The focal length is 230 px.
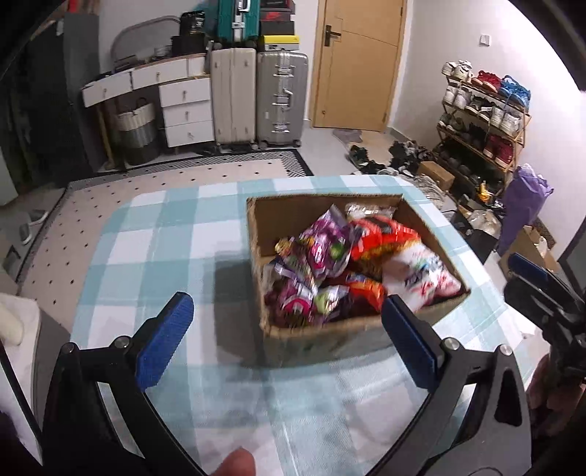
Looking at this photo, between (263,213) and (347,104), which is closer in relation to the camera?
(263,213)

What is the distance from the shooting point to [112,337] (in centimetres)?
23.2

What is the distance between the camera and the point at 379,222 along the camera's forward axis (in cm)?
25.0

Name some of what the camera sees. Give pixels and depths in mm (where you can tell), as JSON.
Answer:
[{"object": "blue-checked table", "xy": [154, 242], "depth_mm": 376}, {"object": "brown cardboard box", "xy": [322, 339], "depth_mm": 167}, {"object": "wooden door", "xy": [355, 62], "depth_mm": 2100}, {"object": "patterned rug", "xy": [89, 215]}, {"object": "shoe rack", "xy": [483, 121]}]

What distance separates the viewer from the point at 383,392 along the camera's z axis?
216 mm

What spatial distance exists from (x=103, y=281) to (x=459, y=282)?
1.774ft

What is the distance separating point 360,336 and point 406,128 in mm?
3090

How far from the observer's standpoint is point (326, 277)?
9.29 inches

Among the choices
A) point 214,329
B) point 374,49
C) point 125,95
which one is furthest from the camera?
point 374,49

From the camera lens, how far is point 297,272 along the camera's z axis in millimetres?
243

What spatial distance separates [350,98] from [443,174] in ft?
5.173

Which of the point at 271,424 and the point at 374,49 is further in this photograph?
the point at 374,49

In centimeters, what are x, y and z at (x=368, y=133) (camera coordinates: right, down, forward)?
(110.0, -132.0, 271.7)

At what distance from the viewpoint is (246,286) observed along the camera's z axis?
33.0 centimetres

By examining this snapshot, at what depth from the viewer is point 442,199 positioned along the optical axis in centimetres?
143.4

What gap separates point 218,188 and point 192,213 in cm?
10.3

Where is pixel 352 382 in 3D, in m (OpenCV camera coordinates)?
(0.083, 0.192, 0.230)

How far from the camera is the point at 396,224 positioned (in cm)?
24.1
